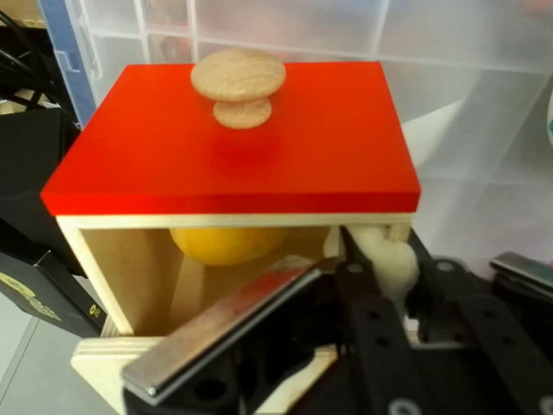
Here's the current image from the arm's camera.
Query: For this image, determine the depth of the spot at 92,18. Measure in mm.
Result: 192 mm
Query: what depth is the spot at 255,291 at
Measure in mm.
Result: 115 mm
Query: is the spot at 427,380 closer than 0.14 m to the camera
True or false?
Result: true
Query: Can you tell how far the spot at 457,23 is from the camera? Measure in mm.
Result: 185 mm
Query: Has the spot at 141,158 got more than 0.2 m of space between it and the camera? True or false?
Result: false
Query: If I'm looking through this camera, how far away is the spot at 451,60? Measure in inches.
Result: 7.8 in
